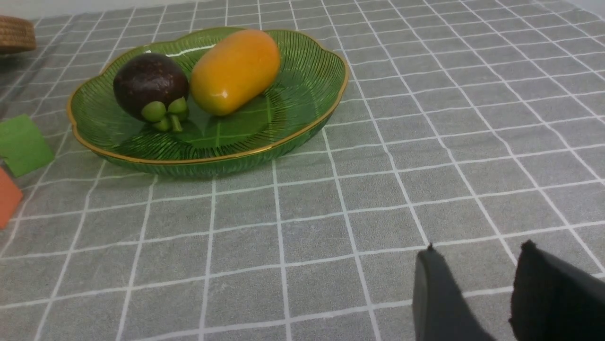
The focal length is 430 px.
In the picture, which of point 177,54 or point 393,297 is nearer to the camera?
point 393,297

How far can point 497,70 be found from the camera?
45.6 centimetres

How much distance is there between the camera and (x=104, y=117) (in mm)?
399

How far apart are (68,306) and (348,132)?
25.0 centimetres

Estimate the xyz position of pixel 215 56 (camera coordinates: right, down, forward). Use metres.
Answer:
(-0.088, -0.112, 0.395)

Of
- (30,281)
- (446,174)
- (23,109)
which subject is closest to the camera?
(30,281)

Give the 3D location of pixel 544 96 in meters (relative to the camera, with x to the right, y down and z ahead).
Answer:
(0.222, -0.078, 0.411)

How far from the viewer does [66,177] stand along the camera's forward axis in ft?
1.179

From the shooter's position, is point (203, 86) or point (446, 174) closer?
point (446, 174)

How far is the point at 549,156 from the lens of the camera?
344mm

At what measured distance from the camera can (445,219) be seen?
0.299 metres

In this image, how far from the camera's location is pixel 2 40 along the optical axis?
17.44 inches

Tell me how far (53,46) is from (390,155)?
498mm

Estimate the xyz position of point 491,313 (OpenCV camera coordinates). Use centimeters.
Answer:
(10.1, 7.6, 24.2)

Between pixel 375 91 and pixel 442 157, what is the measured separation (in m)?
0.122

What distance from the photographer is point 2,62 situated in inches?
21.80

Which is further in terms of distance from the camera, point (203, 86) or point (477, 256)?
point (203, 86)

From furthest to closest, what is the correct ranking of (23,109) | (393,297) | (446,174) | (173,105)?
(23,109)
(173,105)
(446,174)
(393,297)

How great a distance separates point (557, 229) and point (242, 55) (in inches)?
11.55

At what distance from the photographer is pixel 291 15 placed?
615 mm

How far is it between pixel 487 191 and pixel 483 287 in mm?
88

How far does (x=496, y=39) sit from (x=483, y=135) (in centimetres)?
20.6

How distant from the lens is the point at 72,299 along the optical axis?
0.874 feet
